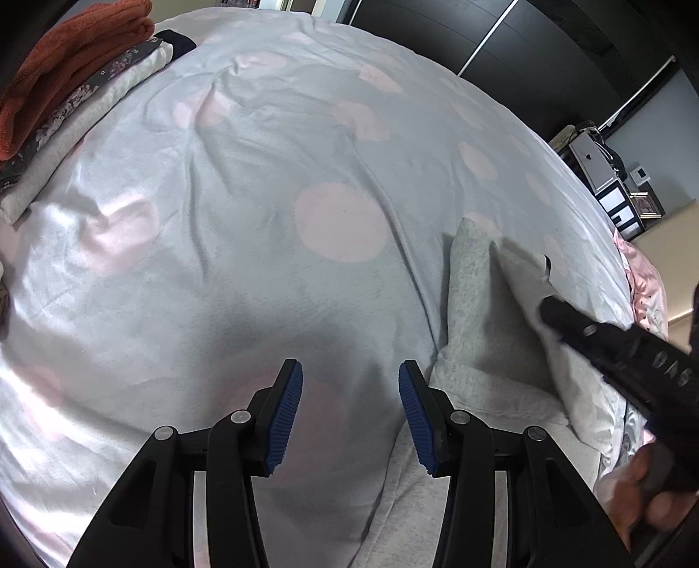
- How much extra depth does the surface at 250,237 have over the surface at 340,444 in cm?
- 2.3 centimeters.
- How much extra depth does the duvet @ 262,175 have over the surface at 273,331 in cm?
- 3.1 centimeters.
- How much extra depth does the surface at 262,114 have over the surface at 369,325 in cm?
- 3.2 centimeters.
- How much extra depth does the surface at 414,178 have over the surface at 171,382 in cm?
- 11.8 centimeters.
